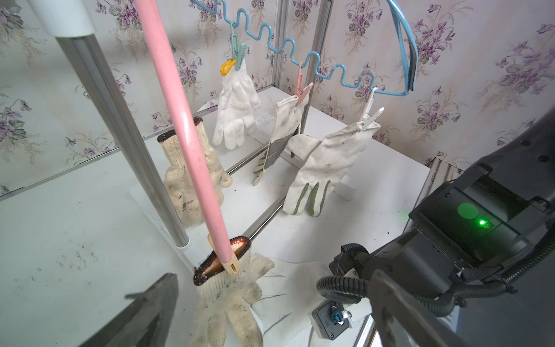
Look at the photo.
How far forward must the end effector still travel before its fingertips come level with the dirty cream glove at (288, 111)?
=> The forward offset of the dirty cream glove at (288, 111) from the gripper's fingertips along the tool axis is 331 millimeters.
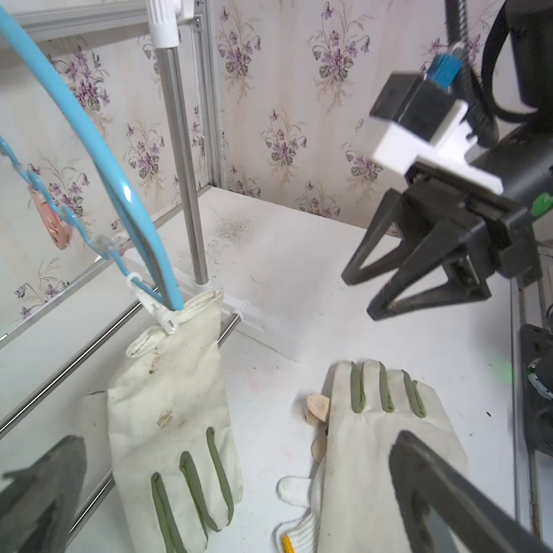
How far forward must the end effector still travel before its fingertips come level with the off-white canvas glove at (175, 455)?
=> The forward offset of the off-white canvas glove at (175, 455) from the gripper's fingertips along the tool axis is 123 millimeters.
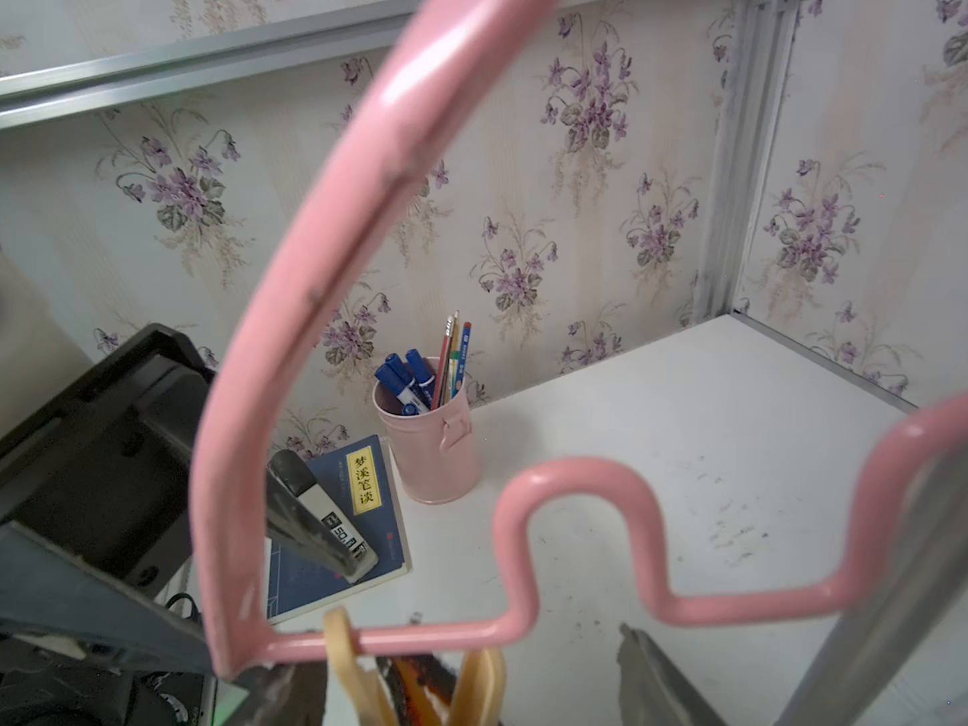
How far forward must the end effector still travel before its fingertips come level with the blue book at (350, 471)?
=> The forward offset of the blue book at (350, 471) from the gripper's fingertips along the tool axis is 369 millimeters.
